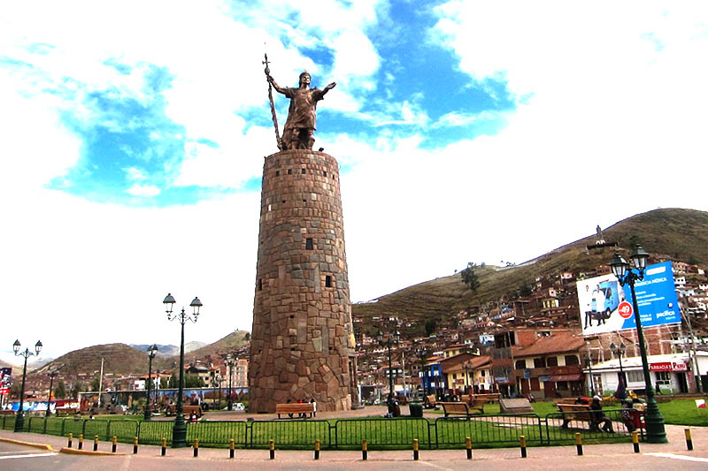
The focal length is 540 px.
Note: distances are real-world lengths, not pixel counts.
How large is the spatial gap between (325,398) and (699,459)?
54.8ft

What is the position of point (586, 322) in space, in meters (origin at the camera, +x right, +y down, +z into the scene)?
(17.13, 6.39, 40.06)

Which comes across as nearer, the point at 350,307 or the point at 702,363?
the point at 350,307

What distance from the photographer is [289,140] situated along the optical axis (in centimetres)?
2889

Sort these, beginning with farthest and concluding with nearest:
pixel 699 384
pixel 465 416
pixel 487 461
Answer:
1. pixel 699 384
2. pixel 465 416
3. pixel 487 461

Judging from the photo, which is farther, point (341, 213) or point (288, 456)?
point (341, 213)

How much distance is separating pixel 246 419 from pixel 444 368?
174 feet

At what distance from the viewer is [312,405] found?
71.4 ft

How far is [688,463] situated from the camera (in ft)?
31.6

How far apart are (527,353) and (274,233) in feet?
120

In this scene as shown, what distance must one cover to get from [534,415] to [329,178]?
17651 mm

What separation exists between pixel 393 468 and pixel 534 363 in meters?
47.0

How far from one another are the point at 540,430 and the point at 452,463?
2.82 metres

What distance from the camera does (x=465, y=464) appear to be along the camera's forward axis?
35.1 ft

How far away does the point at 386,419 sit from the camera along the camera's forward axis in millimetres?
14758

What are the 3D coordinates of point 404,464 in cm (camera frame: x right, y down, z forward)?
(102, 468, 1110)

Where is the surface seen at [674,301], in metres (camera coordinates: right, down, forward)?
(17.84, 3.69, 30.22)

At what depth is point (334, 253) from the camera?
1059 inches

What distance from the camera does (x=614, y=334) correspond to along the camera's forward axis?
55719 millimetres

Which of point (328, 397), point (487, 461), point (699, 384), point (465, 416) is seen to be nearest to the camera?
point (487, 461)

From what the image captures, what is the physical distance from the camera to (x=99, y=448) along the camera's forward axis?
15.7m

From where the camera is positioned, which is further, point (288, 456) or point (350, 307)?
point (350, 307)

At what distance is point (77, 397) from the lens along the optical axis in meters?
76.1
